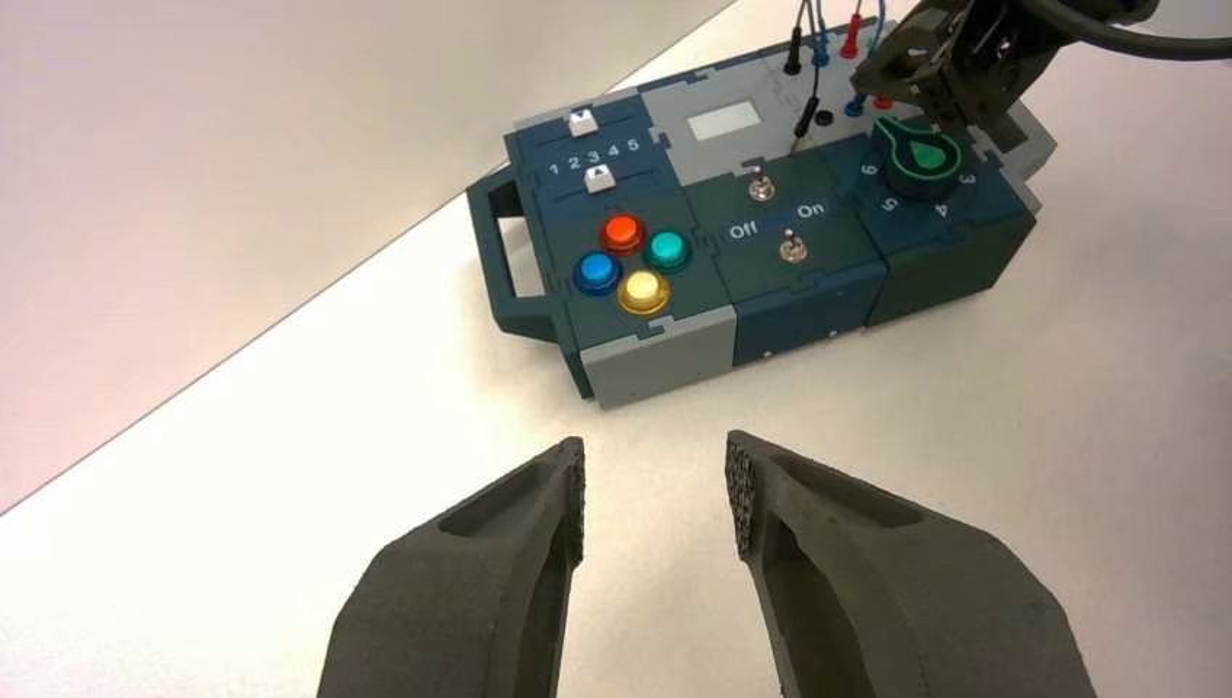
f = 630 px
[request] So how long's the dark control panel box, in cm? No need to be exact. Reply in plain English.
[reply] 39 cm, roughly.
